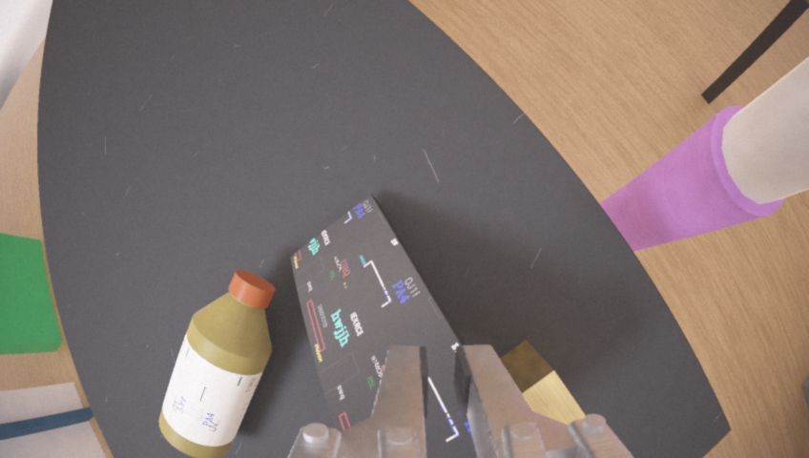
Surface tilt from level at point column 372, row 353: 34°
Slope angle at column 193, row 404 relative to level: 16°
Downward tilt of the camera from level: 76°
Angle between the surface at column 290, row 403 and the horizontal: 0°
